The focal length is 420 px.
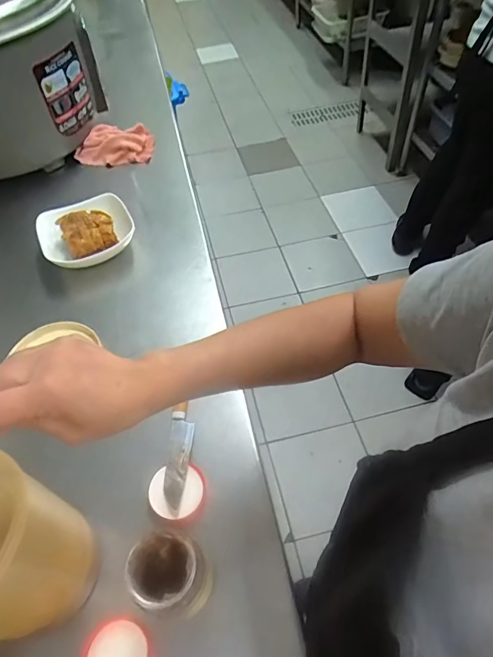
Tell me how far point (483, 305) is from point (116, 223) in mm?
605

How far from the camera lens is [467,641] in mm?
186

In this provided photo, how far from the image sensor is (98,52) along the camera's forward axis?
194.8 cm

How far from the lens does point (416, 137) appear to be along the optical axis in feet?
6.482

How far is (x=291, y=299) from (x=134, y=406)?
1494 millimetres

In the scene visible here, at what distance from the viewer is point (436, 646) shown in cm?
19.9

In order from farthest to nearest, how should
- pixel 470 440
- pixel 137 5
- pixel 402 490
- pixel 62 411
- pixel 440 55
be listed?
1. pixel 440 55
2. pixel 137 5
3. pixel 62 411
4. pixel 402 490
5. pixel 470 440

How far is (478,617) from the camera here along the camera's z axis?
0.603ft

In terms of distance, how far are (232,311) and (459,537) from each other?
4.957ft

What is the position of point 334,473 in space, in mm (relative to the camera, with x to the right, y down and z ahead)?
(277, 457, 1337)

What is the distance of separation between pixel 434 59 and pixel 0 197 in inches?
75.62

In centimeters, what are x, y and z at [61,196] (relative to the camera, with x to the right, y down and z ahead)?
(-39.2, -27.8, 89.4)

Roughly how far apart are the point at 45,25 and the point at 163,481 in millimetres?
766

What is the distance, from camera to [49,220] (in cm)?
70.7

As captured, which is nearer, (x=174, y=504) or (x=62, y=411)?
(x=62, y=411)

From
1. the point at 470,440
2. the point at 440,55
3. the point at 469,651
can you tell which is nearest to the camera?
the point at 469,651

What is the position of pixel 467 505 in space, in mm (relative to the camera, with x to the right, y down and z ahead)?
(110, 88, 210)

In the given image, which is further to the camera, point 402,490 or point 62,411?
point 62,411

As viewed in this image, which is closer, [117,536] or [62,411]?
[62,411]

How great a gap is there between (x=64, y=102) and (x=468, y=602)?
946mm

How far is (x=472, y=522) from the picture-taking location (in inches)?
8.05

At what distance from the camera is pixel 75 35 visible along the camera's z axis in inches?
31.56

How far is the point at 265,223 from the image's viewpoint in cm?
213.9
